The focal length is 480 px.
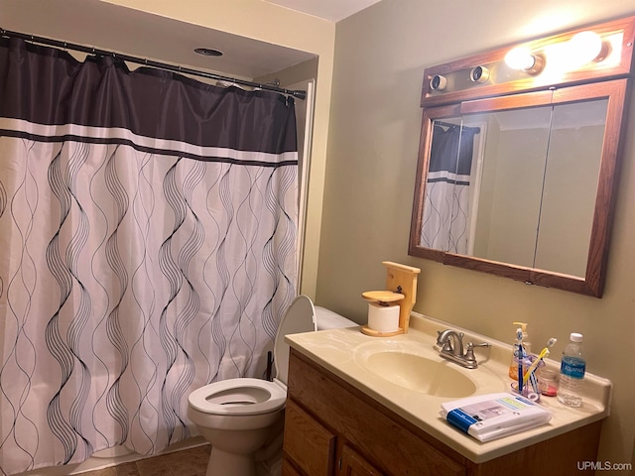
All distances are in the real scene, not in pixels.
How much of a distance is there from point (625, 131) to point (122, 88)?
6.31ft

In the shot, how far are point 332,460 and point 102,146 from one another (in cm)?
159

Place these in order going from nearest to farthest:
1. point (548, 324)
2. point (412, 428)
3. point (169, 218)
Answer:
point (412, 428) < point (548, 324) < point (169, 218)

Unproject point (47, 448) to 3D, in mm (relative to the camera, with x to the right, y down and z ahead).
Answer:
(-1201, 937, 2145)

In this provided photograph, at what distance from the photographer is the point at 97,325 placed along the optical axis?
2189mm

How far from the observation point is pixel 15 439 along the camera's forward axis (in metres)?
2.08

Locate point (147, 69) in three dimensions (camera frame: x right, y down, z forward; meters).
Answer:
(-0.77, -0.76, 2.19)

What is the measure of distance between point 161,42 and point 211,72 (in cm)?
50

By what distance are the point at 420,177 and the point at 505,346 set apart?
717mm

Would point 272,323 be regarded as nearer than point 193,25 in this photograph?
No

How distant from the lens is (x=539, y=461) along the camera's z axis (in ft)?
3.96

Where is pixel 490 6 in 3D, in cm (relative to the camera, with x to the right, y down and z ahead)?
(60, -81, 168)

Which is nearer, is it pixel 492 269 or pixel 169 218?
pixel 492 269

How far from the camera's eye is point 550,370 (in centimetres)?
142

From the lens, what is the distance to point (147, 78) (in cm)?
219

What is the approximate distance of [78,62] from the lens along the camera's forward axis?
2068 mm

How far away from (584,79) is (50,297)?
2160 millimetres

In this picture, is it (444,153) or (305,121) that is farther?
(305,121)

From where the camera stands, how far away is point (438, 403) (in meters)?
1.28

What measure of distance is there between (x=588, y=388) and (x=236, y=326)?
1680 millimetres

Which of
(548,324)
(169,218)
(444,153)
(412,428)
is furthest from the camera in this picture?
(169,218)

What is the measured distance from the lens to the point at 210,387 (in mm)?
2188

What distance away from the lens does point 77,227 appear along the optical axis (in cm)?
208
